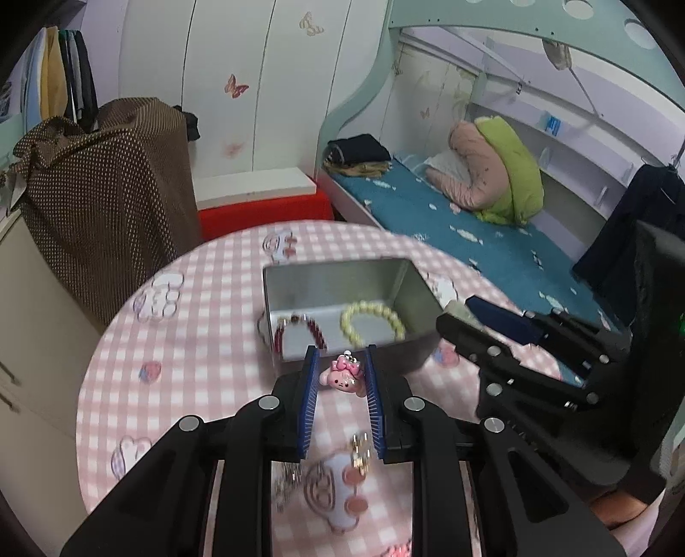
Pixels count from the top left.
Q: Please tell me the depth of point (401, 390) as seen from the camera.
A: About 0.09m
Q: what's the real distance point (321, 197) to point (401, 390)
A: About 1.31m
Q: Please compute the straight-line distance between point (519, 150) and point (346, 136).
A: About 1.04m
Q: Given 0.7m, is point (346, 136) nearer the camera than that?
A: Nope
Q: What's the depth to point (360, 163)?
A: About 1.31m
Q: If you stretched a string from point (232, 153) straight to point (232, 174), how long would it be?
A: About 0.12m
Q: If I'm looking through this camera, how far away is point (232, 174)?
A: About 1.28m
